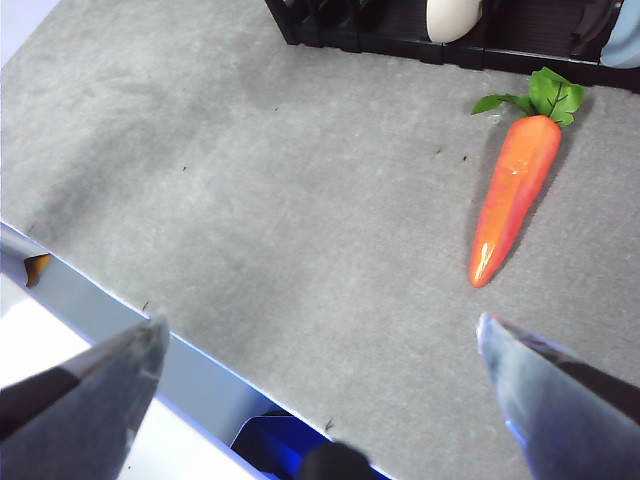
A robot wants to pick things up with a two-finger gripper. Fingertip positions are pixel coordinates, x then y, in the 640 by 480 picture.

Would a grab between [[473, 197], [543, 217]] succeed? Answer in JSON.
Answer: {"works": true}

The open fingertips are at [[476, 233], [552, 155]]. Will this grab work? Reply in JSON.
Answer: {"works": false, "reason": "too_narrow"}

